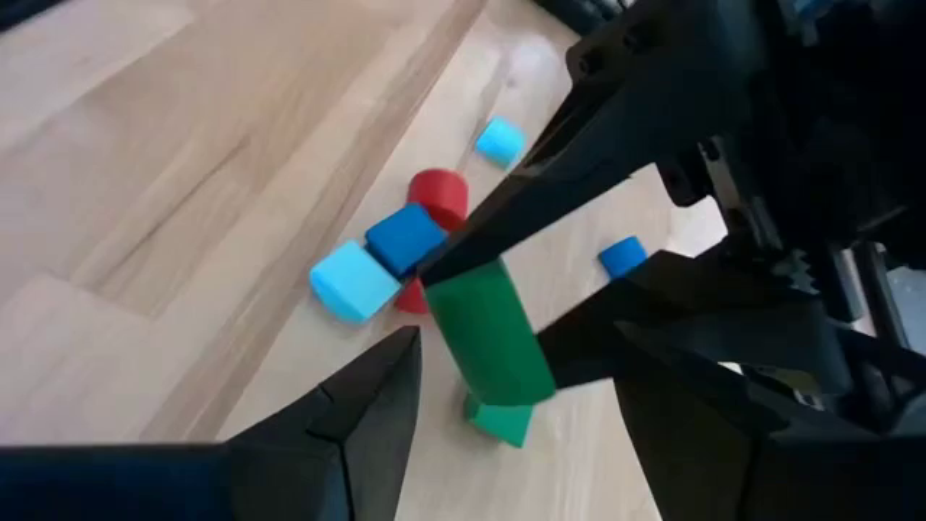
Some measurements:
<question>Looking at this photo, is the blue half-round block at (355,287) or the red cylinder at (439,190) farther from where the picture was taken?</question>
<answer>The red cylinder.</answer>
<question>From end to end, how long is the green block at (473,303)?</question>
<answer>34 mm.</answer>
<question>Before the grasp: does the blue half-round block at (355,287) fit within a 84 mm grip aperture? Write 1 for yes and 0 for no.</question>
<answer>1</answer>
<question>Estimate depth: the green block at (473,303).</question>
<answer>108 mm.</answer>
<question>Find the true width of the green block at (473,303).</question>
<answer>19 mm.</answer>
